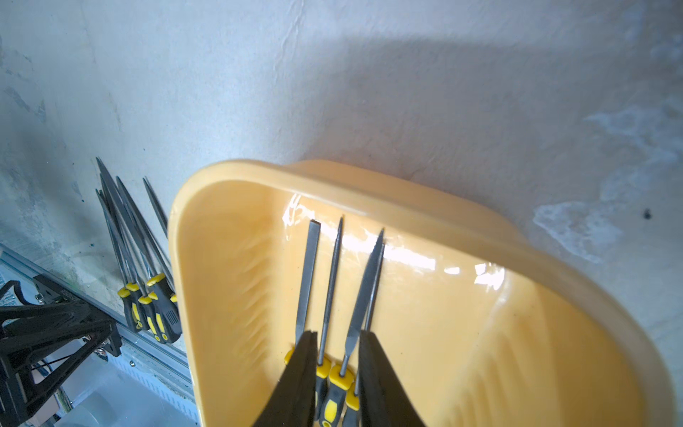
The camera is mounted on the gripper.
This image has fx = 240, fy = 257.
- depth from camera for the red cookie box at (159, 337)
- Not visible
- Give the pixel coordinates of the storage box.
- (228, 258)
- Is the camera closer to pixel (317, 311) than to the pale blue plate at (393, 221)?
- Can't see any pale blue plate
